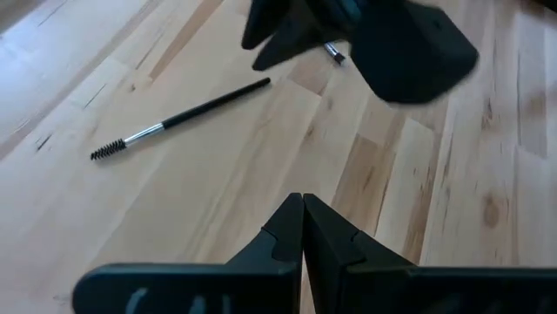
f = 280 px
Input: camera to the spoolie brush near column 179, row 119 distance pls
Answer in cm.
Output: About 22.5 cm
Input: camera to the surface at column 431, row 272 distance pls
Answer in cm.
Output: About 3.5 cm
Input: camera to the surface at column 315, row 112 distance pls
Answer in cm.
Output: About 26.4 cm
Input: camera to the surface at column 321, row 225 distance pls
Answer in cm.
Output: About 7.8 cm
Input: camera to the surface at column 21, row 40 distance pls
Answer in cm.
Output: About 21.8 cm
